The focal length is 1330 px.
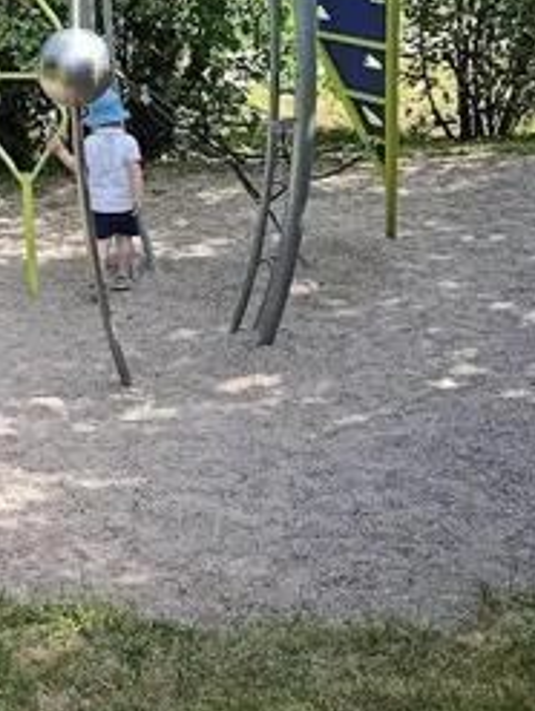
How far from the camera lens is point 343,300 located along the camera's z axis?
680cm

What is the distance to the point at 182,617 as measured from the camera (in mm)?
4053

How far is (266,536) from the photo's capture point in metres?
4.54

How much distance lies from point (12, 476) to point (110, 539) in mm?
664

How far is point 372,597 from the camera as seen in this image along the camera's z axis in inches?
163

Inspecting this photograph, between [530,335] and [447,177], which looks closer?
[530,335]

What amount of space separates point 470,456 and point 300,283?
222cm

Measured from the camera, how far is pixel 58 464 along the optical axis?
5.09m

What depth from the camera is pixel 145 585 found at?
4.23 m

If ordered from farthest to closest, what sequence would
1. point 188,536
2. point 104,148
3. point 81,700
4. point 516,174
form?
point 516,174, point 104,148, point 188,536, point 81,700

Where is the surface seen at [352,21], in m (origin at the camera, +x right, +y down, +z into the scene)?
(0.41, -1.61, 6.34)

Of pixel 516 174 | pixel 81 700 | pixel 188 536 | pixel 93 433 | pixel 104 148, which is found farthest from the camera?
pixel 516 174

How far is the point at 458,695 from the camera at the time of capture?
3.57 m

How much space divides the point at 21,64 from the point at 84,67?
13.5 feet

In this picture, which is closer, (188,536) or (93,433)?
(188,536)

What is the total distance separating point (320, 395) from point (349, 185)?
12.5 ft

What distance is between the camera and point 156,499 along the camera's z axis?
15.8ft

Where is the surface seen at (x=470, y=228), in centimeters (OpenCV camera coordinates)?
(120, -76, 798)

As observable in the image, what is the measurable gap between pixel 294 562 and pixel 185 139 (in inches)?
262

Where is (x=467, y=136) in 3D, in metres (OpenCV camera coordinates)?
(1.72, -1.89, 11.51)

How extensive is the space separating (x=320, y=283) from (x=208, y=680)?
3671 millimetres

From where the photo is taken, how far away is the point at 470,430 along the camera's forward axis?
529cm
